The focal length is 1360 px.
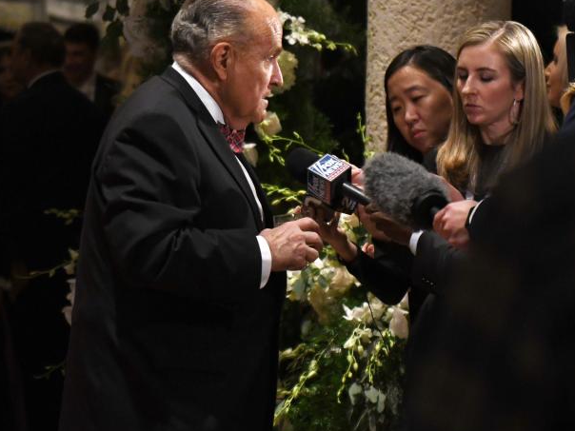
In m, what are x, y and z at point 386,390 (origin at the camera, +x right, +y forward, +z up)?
(0.30, 4.08, -0.53)

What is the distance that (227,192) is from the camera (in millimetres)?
3238

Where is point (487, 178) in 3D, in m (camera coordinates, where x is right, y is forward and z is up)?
(0.52, 3.53, 0.10)

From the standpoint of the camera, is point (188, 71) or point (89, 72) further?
point (89, 72)

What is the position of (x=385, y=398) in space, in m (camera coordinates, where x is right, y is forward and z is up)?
(0.29, 4.05, -0.54)

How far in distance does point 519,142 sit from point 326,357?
1.04 m

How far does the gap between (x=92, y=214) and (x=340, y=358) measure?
1183 millimetres

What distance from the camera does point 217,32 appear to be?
336cm

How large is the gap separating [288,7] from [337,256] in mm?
1382

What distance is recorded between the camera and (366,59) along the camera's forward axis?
17.7 feet

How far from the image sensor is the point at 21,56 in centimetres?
704

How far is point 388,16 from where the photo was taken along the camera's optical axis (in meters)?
4.73

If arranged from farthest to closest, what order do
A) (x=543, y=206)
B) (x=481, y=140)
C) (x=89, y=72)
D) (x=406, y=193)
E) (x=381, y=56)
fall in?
(x=89, y=72) > (x=381, y=56) > (x=481, y=140) > (x=406, y=193) > (x=543, y=206)

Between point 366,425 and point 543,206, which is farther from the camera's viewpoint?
point 366,425

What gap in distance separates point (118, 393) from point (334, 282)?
1.21m

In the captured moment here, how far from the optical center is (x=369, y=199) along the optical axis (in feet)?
10.3

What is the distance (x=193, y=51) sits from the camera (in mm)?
3379

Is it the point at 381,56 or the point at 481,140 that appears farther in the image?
the point at 381,56

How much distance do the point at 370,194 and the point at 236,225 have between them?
345 millimetres

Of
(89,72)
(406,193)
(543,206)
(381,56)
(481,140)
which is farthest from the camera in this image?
(89,72)

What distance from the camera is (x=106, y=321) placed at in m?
3.18

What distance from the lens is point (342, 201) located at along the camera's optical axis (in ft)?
10.9

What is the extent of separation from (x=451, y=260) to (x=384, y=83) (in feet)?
4.54
